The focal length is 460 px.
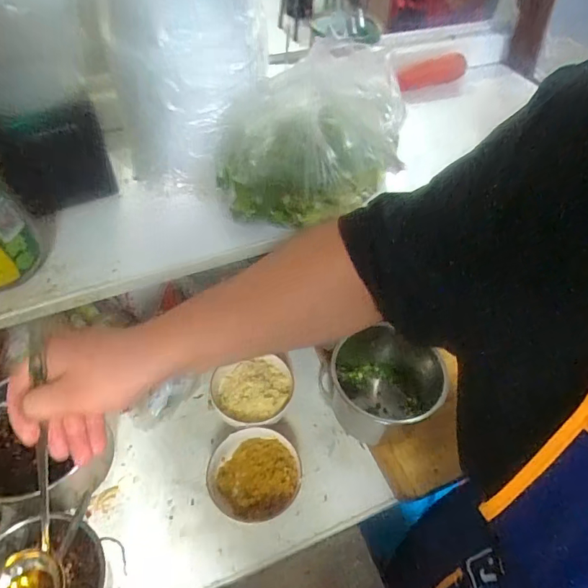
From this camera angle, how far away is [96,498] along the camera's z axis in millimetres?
573

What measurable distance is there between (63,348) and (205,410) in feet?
1.11

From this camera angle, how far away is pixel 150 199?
57.4 cm

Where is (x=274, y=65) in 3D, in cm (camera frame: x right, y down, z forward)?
(-2.7, -31.5, 63.9)

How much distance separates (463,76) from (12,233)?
68.9cm

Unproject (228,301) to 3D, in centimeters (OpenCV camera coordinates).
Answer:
(-5.6, 0.6, 39.5)

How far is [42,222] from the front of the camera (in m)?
0.50

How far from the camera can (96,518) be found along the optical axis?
56.3cm

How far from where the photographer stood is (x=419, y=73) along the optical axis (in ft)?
2.29

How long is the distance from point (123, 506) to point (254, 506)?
0.526 feet

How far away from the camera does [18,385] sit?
0.36 meters

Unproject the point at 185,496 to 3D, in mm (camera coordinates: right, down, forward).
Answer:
(-136, 254, 583)

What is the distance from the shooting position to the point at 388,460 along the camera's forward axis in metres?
0.59

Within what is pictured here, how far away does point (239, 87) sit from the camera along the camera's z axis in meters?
0.50

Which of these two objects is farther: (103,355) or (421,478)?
(421,478)

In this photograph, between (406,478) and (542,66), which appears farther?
(542,66)

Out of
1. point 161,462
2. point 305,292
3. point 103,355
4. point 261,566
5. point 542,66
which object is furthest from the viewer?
point 542,66

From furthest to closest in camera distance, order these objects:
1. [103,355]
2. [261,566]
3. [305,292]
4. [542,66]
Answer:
[542,66]
[261,566]
[305,292]
[103,355]

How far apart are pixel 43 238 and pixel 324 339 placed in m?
0.31

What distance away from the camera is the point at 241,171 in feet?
1.69

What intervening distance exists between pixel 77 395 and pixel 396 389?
442 mm

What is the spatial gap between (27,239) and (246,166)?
229mm
